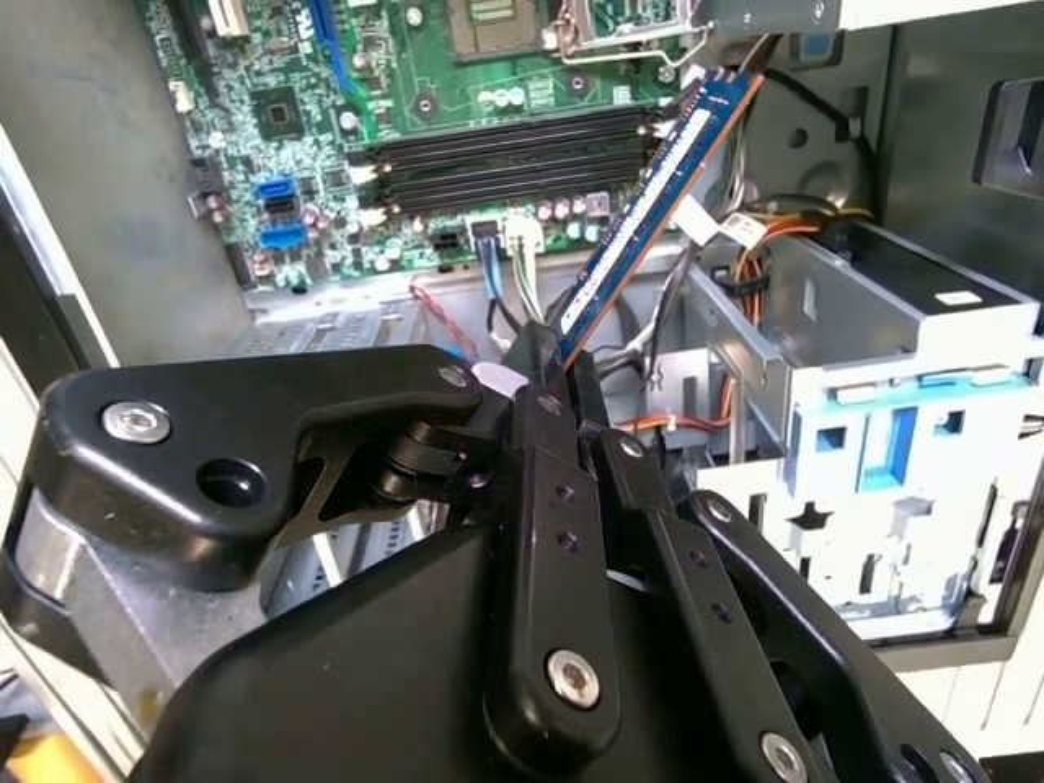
In real life, the ram is about 7 centimeters long.
The picture puts the ram at a depth of 14 centimeters.
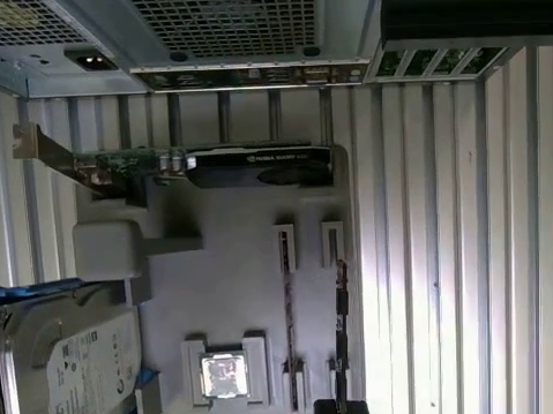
The picture puts the hard drive at a depth of 26 centimeters.
